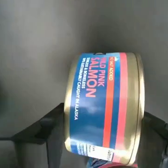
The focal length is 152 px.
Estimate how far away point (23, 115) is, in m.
0.176
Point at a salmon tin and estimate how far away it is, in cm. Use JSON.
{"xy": [102, 107], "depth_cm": 8.1}
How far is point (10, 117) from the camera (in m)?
0.177
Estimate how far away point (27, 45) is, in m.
0.152
